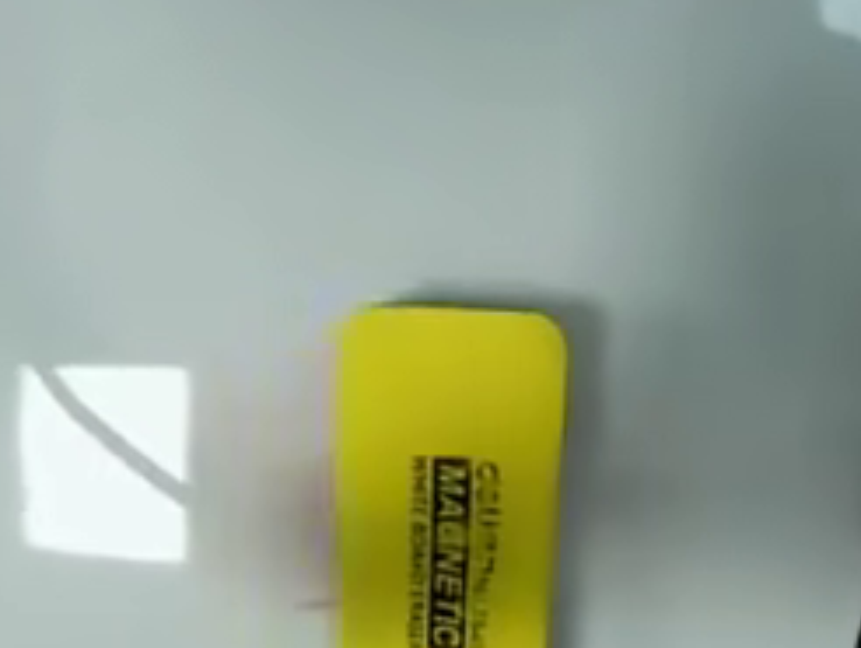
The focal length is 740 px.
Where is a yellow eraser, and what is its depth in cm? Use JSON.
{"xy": [449, 390], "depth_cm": 15.7}
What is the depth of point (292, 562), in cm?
18.5
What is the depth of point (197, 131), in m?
0.170
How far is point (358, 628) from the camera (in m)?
0.162
